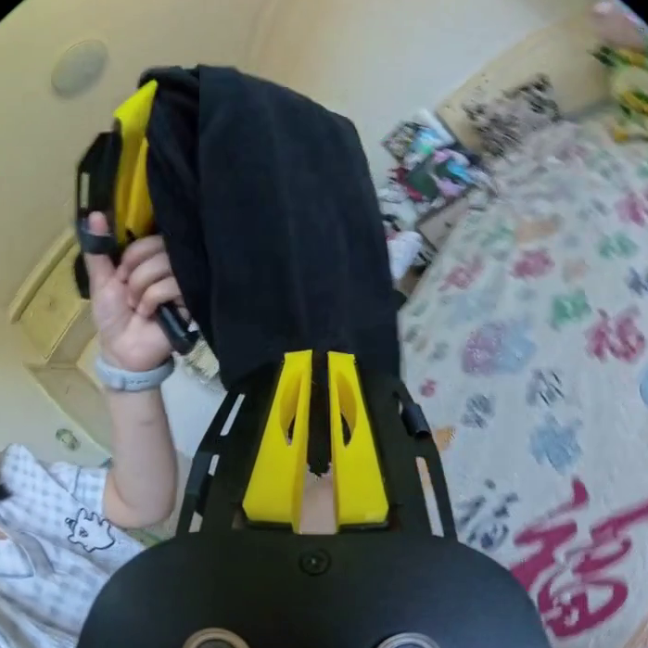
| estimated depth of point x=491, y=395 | 435 millimetres |
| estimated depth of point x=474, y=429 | 410 millimetres |
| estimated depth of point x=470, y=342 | 601 millimetres |
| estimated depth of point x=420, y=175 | 1907 millimetres |
